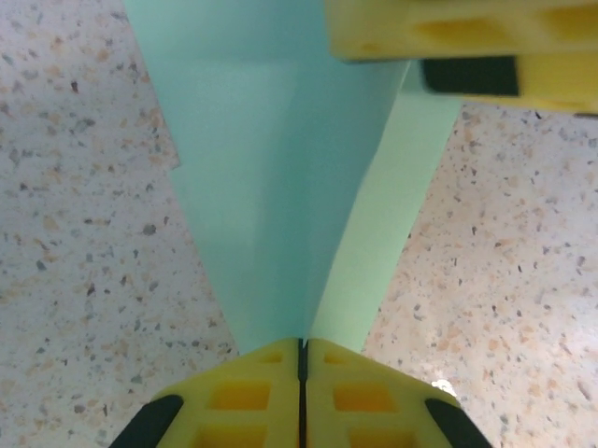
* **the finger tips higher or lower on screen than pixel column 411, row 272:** lower
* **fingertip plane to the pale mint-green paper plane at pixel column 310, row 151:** 4.4 cm
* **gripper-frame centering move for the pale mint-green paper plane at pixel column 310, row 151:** right 0.2 cm, up 4.1 cm
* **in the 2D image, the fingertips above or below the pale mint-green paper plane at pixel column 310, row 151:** below
